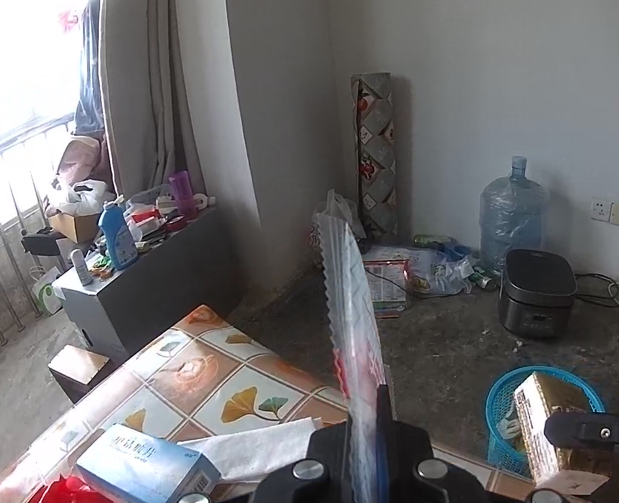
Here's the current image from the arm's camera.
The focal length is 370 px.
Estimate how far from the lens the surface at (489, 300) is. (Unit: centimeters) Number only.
115.6
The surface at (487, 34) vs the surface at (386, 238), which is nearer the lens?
surface at (487, 34)
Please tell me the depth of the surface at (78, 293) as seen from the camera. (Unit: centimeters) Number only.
90.8
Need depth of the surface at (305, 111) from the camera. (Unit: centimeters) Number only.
139.6
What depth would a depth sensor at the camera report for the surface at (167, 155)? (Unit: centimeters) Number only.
133.1
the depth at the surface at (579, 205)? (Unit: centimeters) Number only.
112.5
